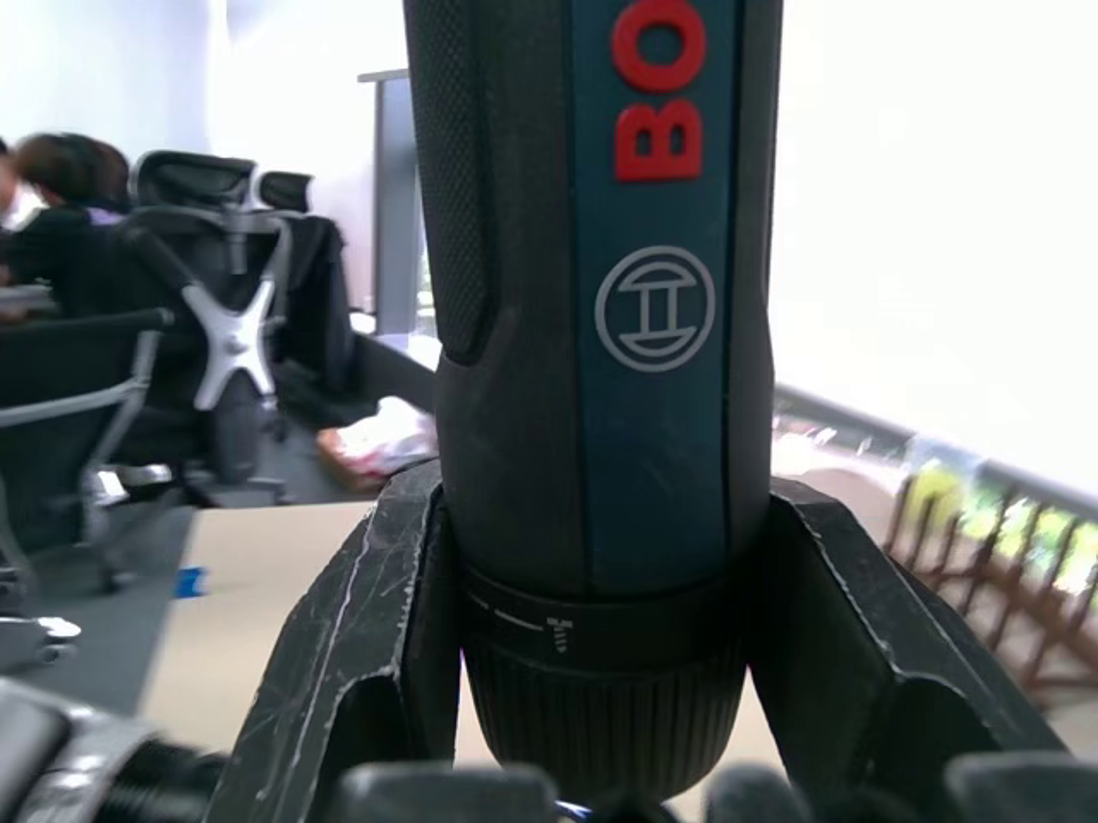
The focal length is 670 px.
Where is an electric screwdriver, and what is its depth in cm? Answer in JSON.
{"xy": [596, 132], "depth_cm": 5.7}
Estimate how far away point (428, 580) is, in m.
0.066
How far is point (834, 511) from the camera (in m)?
0.075
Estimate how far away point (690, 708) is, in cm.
7.9
